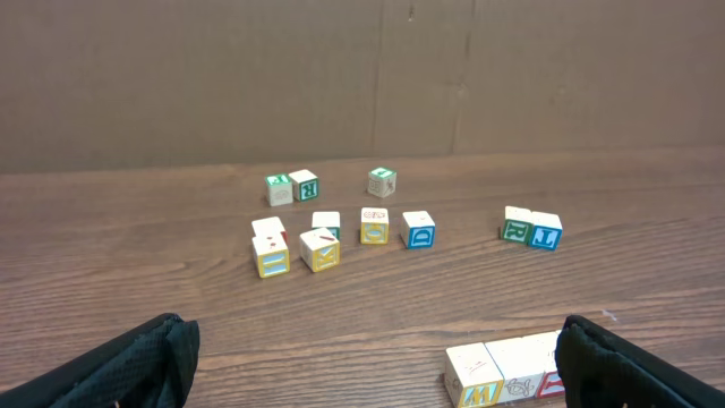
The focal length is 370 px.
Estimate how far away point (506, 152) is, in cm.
69.7
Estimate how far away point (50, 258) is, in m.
0.378
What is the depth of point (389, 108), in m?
0.617
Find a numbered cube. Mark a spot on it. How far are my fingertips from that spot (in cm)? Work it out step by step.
Where the fingertips would meet: pixel (359, 335), depth ≈ 9.5 cm
Numbered cube: pixel (471, 375), depth ≈ 24.6 cm
Ahead = object depth − fingertip depth = 24.6 − 9.5 = 15.1 cm
Right of the fingertips ≈ 7.4 cm
Down from the fingertips ≈ 8.1 cm
Total distance = √(ahead² + right² + down²) = √(15.1² + 7.4² + 8.1²) = 18.7 cm
